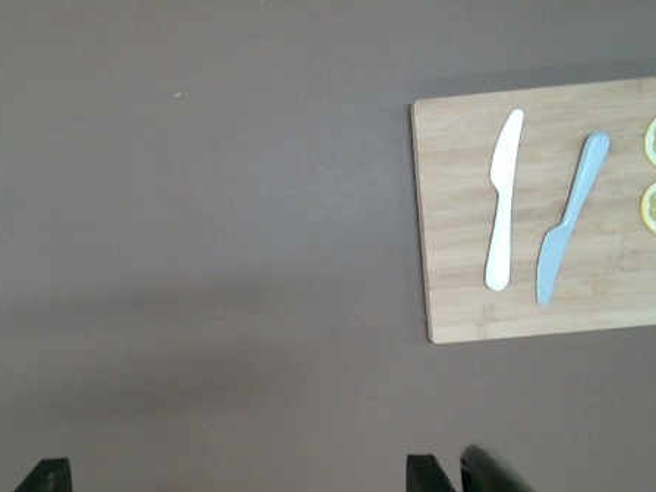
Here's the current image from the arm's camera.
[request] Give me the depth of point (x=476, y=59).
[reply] about 57.1 centimetres
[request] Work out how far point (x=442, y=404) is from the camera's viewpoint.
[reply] about 57.8 centimetres
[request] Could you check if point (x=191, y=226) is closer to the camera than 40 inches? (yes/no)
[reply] yes
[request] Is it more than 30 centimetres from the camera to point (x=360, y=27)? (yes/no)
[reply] yes
